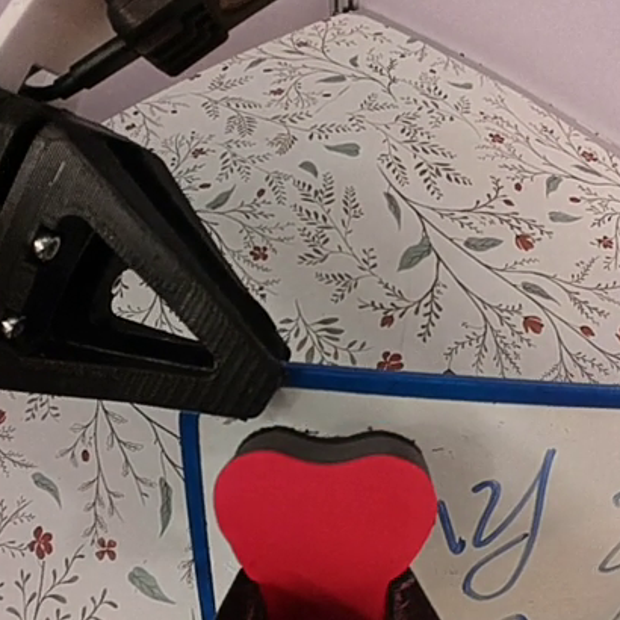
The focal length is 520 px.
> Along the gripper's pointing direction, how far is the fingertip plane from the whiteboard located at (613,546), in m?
The whiteboard located at (613,546) is 0.028 m ahead.
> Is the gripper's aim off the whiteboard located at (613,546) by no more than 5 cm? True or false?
false
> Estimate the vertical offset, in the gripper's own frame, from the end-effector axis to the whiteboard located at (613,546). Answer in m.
It's 0.034 m down.
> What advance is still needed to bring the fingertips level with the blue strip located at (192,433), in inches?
2.0 in from the fingertips.
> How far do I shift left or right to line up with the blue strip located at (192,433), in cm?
Around 3.6 cm to the left.
